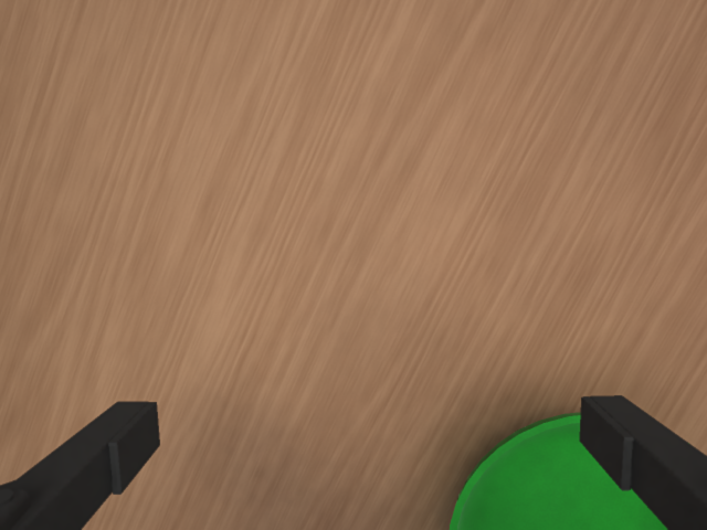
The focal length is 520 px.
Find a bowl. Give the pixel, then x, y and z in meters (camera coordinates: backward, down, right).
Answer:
[547, 486], at (-0.224, 0.096, 0.084)

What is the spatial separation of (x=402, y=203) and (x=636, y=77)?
0.100 m

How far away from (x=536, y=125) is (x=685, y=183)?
63 millimetres

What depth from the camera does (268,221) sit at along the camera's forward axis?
8.31 inches

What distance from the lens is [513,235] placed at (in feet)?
0.686

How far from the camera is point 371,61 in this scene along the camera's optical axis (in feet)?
0.652

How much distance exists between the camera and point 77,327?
222 millimetres

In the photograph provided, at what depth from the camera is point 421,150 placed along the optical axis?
20.4 cm

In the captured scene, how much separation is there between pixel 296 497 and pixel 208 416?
5.4 centimetres

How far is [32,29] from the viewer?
201 millimetres

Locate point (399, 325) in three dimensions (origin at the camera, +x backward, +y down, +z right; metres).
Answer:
(-0.217, 0.025, 0.019)

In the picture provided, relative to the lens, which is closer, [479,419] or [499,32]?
[499,32]

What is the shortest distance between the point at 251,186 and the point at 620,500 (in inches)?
8.13

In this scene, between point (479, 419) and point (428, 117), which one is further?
point (479, 419)

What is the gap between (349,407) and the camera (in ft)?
0.737

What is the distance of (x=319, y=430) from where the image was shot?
8.93 inches

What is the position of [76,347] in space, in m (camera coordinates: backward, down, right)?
(-0.224, 0.036, -0.120)
